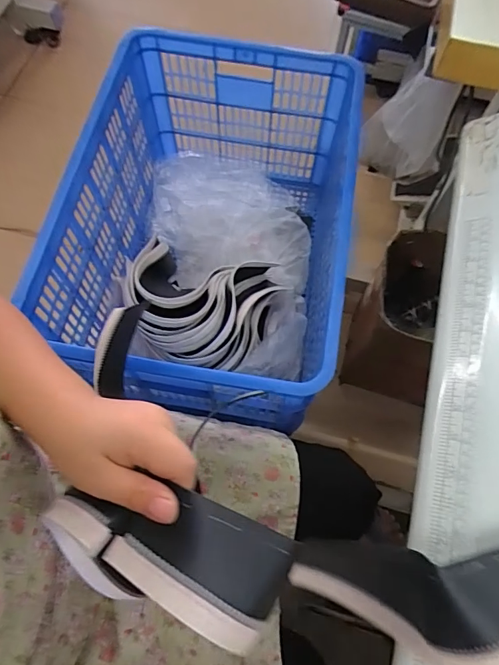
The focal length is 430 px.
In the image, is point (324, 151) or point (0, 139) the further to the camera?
point (0, 139)

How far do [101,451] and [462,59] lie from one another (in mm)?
543

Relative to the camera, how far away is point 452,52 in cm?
48.3

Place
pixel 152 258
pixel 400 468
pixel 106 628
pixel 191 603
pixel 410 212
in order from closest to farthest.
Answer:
1. pixel 191 603
2. pixel 106 628
3. pixel 152 258
4. pixel 400 468
5. pixel 410 212

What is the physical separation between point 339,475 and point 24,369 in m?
0.427

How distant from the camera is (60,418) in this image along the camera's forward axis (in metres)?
0.287

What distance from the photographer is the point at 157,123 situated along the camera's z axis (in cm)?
89.2

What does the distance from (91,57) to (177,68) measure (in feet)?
2.782

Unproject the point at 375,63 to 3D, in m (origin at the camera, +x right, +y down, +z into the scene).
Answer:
(0.391, -0.832, 1.348)

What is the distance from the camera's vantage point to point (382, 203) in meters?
1.269

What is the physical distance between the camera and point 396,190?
1.220 m

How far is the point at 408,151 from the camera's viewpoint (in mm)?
913

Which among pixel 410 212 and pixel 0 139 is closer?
pixel 410 212

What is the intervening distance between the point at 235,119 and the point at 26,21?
1110 mm

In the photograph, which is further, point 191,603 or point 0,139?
point 0,139

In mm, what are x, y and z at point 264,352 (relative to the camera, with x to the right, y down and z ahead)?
(24, 32, 700)

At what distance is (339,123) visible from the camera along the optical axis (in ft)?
2.701

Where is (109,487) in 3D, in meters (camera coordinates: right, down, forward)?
(-0.083, 0.093, 0.259)

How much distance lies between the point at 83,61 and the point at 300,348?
130.5 centimetres

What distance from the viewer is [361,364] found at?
1.006 m

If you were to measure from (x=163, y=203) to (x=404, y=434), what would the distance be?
30.69 inches

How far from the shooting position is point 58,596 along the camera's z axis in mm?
375

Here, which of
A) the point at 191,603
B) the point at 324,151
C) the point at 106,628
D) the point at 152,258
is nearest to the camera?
the point at 191,603
